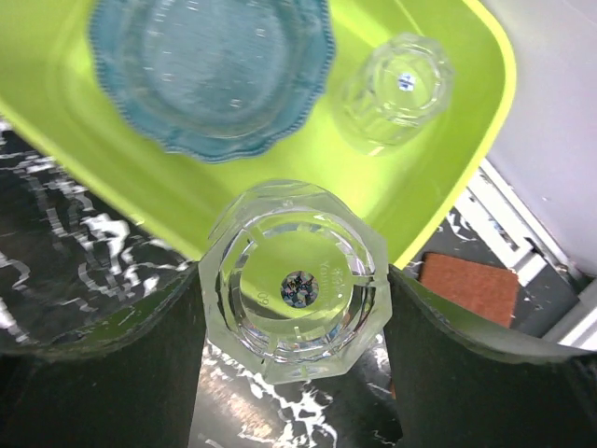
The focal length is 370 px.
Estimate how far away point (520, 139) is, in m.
0.35
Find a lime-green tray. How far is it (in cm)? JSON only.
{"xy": [403, 191], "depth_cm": 34.3}
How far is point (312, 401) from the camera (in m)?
0.36
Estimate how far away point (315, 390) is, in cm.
36.0
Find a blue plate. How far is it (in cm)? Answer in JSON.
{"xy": [216, 78], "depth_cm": 32.0}
